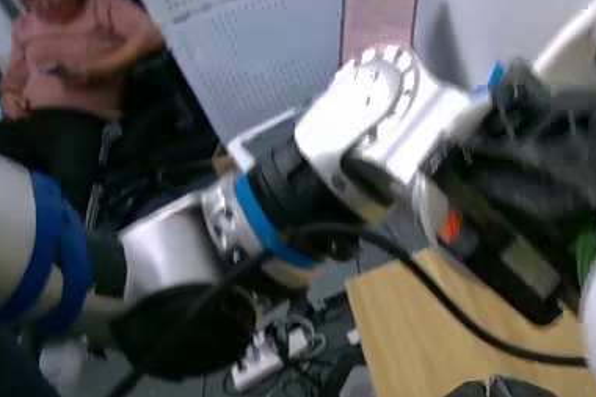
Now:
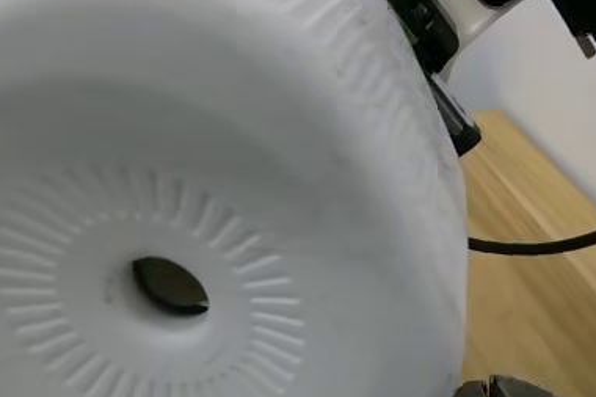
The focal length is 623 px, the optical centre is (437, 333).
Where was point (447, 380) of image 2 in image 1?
moved
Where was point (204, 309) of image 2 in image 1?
out of view
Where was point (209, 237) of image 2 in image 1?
out of view
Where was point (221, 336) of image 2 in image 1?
out of view
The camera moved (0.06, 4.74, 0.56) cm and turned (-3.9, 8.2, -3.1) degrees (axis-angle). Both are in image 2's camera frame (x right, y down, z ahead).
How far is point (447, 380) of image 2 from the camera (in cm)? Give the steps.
Same point in image 1: it moved, so can't triangulate
Depth ~ 6.4 cm
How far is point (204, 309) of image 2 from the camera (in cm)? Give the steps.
Same point in image 1: out of view, so can't triangulate
Depth ~ 6.6 cm
